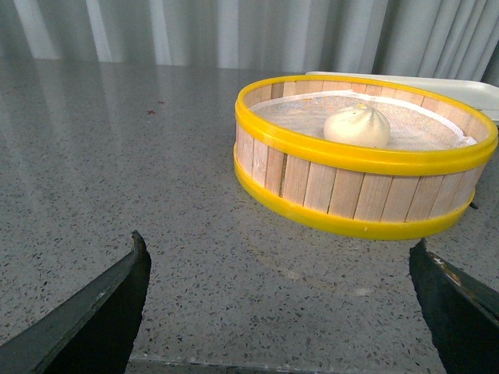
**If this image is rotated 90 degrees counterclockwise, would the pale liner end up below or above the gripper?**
above

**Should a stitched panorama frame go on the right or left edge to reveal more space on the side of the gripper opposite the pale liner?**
left

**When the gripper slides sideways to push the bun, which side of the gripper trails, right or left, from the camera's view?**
left

